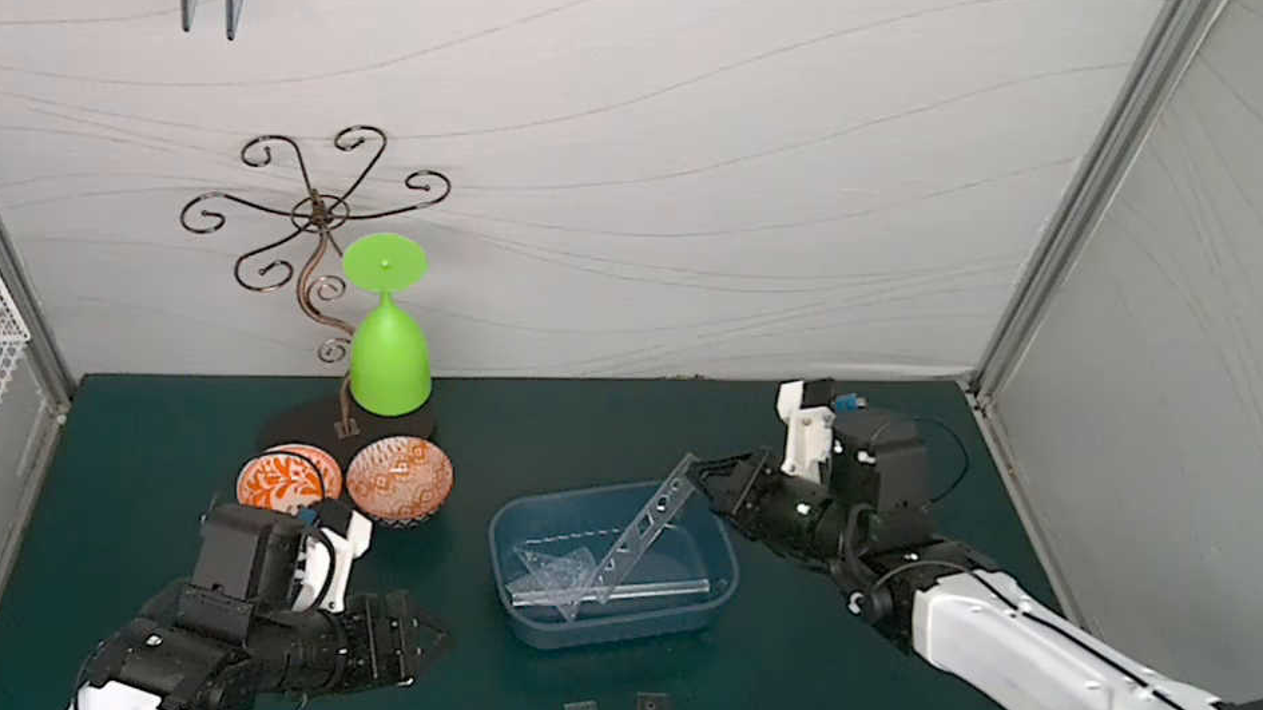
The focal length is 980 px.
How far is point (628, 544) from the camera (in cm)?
90.7
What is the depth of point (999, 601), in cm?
60.2
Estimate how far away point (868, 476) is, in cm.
69.7
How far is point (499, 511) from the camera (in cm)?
103.1
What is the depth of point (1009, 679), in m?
0.574
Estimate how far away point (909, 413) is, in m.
1.223
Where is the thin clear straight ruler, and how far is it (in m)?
(567, 593), 1.024 m
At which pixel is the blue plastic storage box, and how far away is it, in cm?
(614, 562), 91.0 cm
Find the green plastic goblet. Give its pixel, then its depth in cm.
(389, 357), 93.1 cm
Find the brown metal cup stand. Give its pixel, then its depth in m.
(337, 420), 1.155 m
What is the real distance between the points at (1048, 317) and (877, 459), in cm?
63.7
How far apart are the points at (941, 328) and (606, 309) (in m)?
0.419
